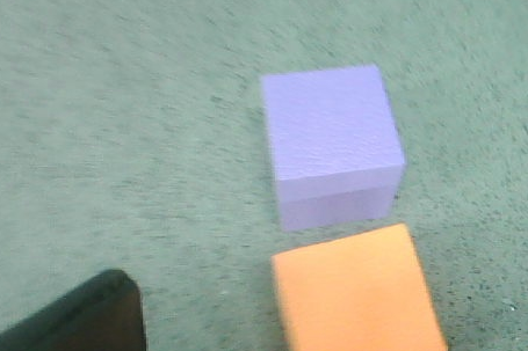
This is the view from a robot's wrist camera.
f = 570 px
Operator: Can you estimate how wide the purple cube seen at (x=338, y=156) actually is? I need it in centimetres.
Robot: Approximately 6.1 centimetres.
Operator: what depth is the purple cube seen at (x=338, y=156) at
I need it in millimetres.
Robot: The depth is 268 millimetres.
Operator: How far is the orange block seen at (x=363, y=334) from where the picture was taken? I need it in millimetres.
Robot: The camera is 227 millimetres from the orange block seen at (x=363, y=334).
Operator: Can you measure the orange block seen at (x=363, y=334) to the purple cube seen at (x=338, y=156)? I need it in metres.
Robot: Around 0.084 metres, point to point.
